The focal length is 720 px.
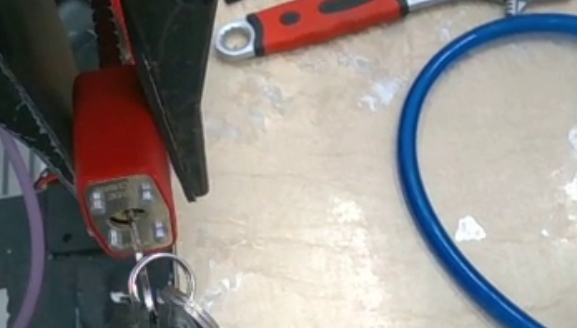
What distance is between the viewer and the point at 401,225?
459 mm

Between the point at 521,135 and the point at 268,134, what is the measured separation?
0.158m

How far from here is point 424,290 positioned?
44.0cm

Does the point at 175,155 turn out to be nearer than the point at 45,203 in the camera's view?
Yes

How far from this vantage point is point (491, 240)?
45.2 cm

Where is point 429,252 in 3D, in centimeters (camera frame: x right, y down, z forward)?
(8.2, 5.3, 45.1)

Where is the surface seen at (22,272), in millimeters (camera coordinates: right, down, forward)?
(-174, 70, 449)

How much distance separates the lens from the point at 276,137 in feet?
1.616

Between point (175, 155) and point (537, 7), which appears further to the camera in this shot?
point (537, 7)

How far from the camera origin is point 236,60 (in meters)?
0.522

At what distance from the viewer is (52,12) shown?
167 millimetres

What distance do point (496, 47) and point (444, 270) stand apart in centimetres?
16.2

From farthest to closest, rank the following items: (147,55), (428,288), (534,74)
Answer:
(534,74) > (428,288) > (147,55)

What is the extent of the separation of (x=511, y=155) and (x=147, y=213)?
1.189ft

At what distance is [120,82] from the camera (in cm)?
15.7

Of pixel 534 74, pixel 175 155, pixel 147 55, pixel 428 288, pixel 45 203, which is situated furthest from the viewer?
pixel 534 74

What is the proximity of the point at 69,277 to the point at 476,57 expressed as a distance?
0.305 m

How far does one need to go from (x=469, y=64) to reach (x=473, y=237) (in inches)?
4.83

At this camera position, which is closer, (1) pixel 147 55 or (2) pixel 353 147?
(1) pixel 147 55

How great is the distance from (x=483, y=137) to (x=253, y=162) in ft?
0.476

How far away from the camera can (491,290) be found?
1.399 feet

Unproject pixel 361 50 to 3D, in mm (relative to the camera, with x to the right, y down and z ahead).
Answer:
(48, -78, 519)

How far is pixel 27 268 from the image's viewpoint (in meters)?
0.450
